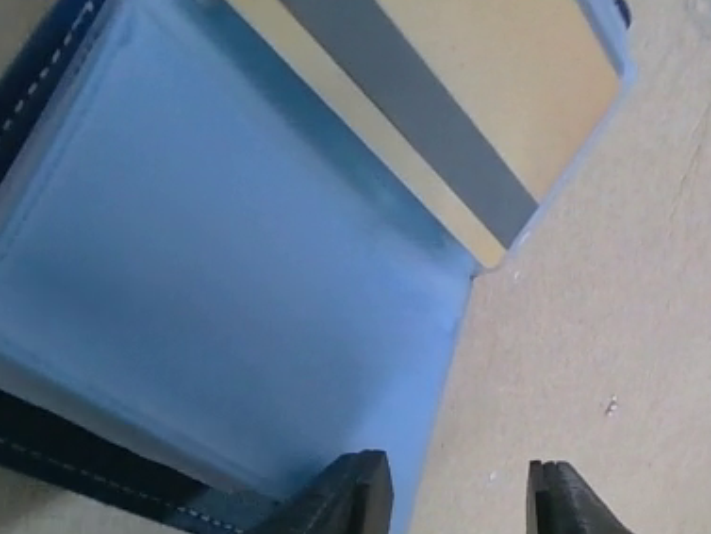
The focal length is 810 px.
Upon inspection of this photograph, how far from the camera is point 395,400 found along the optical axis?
177 mm

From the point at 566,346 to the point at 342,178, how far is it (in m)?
0.103

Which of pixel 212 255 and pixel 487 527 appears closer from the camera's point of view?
pixel 212 255

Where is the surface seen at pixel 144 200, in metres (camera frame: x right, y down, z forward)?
(-0.032, -0.010, 0.134)

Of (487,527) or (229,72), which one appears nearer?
(229,72)

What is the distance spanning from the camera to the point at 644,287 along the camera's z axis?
0.805ft

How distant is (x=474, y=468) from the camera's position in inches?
8.49

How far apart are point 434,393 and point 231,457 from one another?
4.7cm

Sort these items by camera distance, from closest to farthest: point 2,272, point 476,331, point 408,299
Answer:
point 2,272, point 408,299, point 476,331

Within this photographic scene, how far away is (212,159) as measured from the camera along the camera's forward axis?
0.140 metres

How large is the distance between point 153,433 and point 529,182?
0.093 metres

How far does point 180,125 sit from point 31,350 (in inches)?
1.59

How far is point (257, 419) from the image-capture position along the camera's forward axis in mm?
156

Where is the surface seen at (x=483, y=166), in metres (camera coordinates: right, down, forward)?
(0.027, -0.021, 0.169)

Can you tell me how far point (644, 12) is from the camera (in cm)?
21.5

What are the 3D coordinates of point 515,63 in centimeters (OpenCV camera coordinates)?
(3.3, -4.1, 16.6)

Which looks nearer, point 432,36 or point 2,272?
point 2,272

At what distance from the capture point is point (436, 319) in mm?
180

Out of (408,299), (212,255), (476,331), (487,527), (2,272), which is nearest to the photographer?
(2,272)

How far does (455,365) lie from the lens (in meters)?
0.199

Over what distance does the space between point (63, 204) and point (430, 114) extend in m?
0.067

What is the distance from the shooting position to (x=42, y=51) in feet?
0.426
